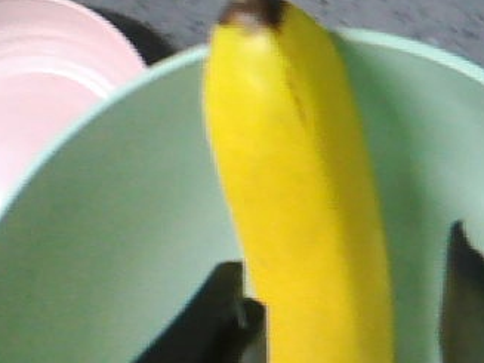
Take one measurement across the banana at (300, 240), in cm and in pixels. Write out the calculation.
True size ≈ 4.0 cm
Edges: (243, 250), (382, 227)
Size in pixels = √((382 − 243)² + (250 − 227)²) = 141 px
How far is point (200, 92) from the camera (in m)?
0.216
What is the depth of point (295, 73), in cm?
17.0
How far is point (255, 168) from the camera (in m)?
0.179
